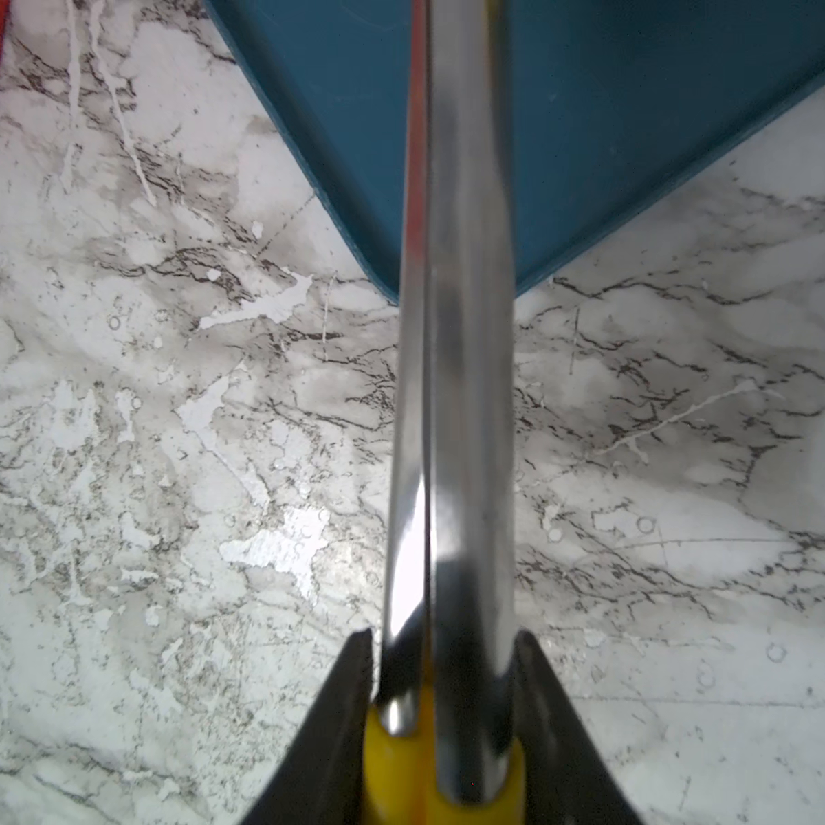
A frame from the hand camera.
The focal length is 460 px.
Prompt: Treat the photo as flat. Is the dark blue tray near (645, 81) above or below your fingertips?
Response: In the photo, the dark blue tray near (645, 81) is above the fingertips.

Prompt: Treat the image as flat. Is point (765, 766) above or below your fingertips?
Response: In the image, point (765, 766) is below the fingertips.

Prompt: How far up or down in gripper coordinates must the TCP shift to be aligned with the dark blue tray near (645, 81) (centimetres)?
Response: The up/down move of the end effector in its own frame that lines it up with the dark blue tray near (645, 81) is 10.5 centimetres up.

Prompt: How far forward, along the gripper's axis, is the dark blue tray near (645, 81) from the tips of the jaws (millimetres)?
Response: Ignoring sideways offset, the dark blue tray near (645, 81) is ahead of the fingertips along the tool axis by 98 millimetres.

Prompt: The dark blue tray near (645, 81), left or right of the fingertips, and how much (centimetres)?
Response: Measured left/right from the fingertips, the dark blue tray near (645, 81) sits 5.8 centimetres right.

